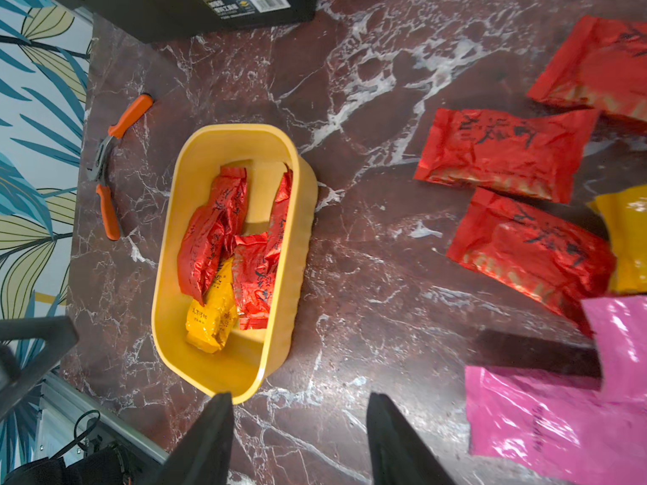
Judging by the wrist camera, the tool tip reaches alignment with the red tea bag at (498, 151) by moving up.
The lateral correction needed for the red tea bag at (498, 151) is to the right.
The approach depth from the fingertips to the red tea bag at (498, 151) is about 14.2 centimetres.
